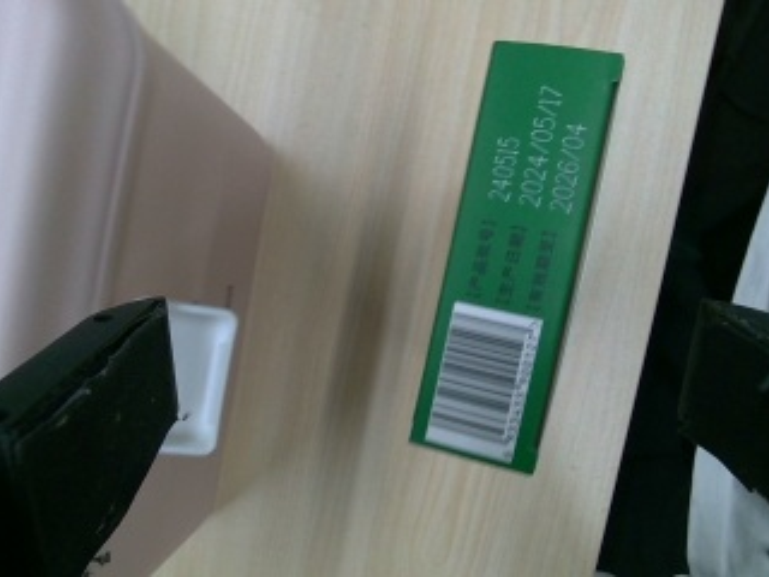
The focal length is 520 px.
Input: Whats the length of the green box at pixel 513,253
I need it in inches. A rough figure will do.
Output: 4in
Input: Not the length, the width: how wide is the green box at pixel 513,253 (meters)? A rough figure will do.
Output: 0.03m
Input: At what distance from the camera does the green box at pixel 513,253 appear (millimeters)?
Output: 112mm
